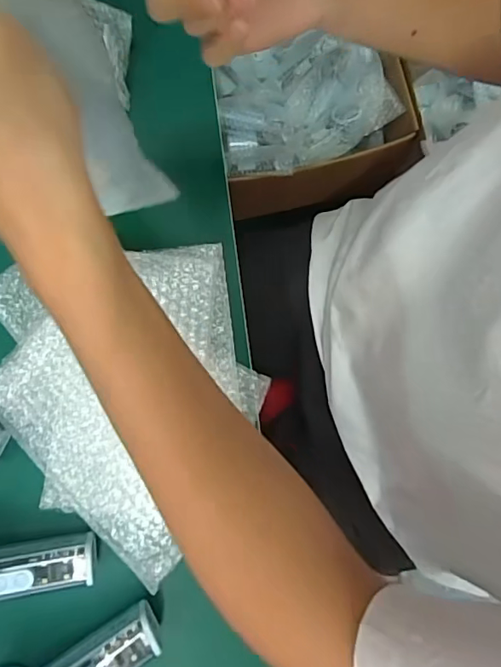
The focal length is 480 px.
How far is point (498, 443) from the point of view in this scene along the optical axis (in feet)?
0.863

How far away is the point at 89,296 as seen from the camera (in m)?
0.165

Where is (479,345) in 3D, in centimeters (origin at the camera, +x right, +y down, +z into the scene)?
(12.0, 0.2, 27.8)

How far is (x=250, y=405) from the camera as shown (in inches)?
17.37

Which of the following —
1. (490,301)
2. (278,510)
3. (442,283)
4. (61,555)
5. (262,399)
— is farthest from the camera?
(262,399)

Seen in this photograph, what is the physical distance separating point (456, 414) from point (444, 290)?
0.074 m

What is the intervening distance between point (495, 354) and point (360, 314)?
15.3 cm

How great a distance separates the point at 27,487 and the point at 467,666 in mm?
348

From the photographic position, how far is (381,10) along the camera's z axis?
0.292m

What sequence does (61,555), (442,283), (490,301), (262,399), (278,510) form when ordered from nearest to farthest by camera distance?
1. (278,510)
2. (490,301)
3. (442,283)
4. (61,555)
5. (262,399)

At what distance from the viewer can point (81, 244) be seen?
0.526 feet

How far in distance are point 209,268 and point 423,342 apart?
183mm

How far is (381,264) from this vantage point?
14.98 inches

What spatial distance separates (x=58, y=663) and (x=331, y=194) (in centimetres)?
90.7

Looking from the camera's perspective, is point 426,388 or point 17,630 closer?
point 426,388

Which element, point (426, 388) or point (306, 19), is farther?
point (426, 388)

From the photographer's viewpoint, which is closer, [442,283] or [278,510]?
[278,510]

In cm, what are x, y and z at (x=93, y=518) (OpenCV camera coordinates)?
(-12.8, 14.1, 40.2)

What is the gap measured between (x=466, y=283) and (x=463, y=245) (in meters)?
0.026

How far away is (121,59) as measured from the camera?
0.406 meters

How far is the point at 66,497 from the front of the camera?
0.401 meters

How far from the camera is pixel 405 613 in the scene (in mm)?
236

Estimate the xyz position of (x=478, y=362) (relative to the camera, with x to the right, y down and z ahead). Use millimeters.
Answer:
(120, 11, 279)
